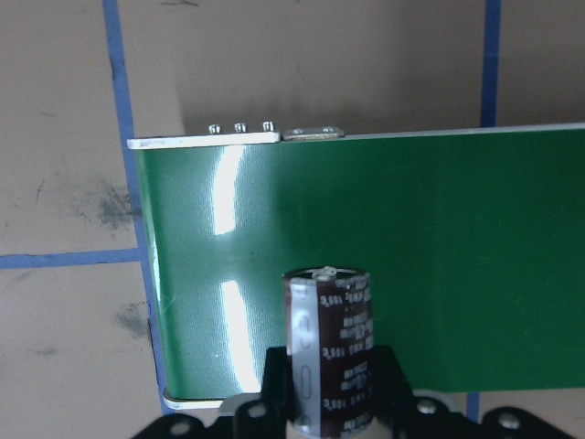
I need to know which of the point at column 335, row 412 and the point at column 35, row 145 is farther from the camera.
Answer: The point at column 35, row 145.
Check if the point at column 375, row 334 is closer to camera than the point at column 92, row 262. True or false?
Answer: True.
If you stretched a string from the point at column 220, row 266 straight to the point at column 35, row 145, how long would it be, in cm? A rough figure will do.
Answer: Approximately 17 cm.
Find the depth of the point at column 220, row 266. In cm, please. A rough figure will do.
Answer: Approximately 24 cm.
From the point at column 375, row 334, how far is the point at column 454, row 113, in cm? A rough figure will do.
Answer: Approximately 15 cm.
